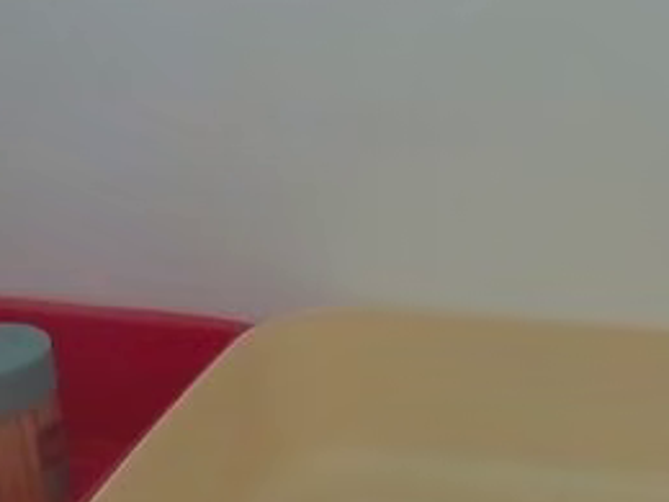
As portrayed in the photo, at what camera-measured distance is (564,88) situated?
418 millimetres

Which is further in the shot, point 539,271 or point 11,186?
point 11,186

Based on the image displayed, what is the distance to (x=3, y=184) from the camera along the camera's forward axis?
1.690 ft

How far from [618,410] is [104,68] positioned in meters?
0.278

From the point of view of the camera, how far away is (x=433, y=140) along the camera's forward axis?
0.442 m

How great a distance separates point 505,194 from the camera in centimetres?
44.0

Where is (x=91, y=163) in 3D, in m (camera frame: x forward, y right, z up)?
(0.497, -0.116, 0.041)

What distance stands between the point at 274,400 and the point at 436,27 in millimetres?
172

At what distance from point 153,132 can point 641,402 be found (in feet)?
0.831

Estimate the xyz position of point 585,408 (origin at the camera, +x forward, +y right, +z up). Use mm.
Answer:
(439, 111, -69)

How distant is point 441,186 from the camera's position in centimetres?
44.8

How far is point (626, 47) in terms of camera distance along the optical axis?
1.327 feet

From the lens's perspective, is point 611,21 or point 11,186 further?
point 11,186

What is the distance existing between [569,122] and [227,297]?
18.4 centimetres

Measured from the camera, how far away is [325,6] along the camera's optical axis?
1.433 feet

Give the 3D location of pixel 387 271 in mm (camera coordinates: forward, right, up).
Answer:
(470, 25, -10)

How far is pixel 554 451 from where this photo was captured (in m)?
0.444

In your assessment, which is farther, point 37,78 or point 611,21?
point 37,78

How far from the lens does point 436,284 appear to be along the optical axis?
465 mm

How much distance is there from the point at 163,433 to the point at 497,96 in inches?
7.69

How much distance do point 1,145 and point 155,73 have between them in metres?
0.094
